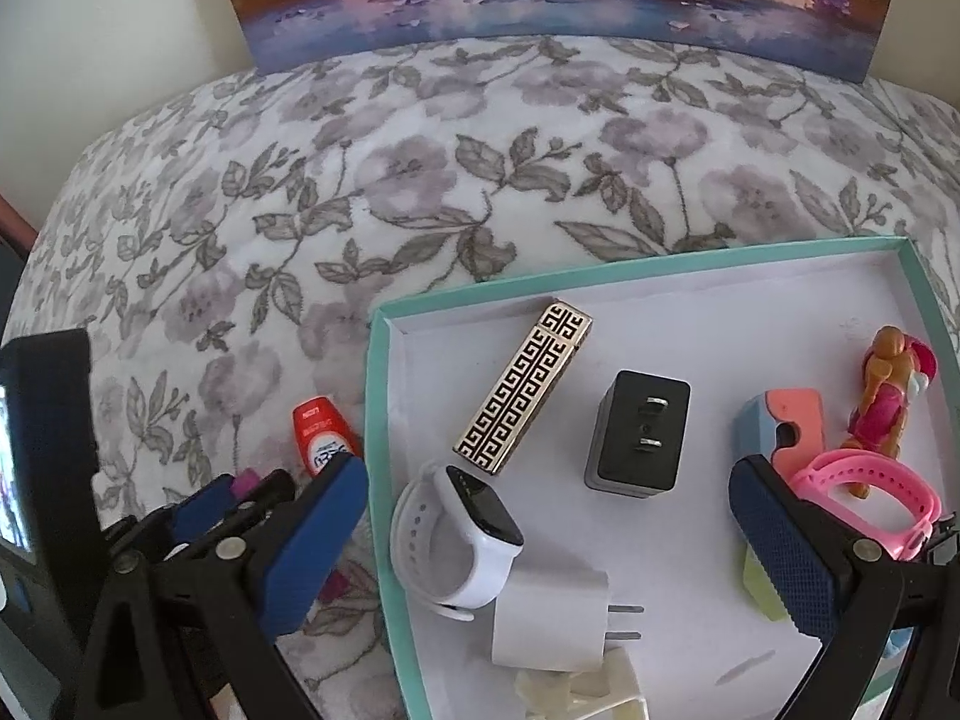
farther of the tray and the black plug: The tray
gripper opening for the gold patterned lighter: 21 millimetres
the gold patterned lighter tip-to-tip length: 81 millimetres
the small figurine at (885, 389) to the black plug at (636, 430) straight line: 124 millimetres
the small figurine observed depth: 151 millimetres
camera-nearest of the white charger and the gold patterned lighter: The white charger
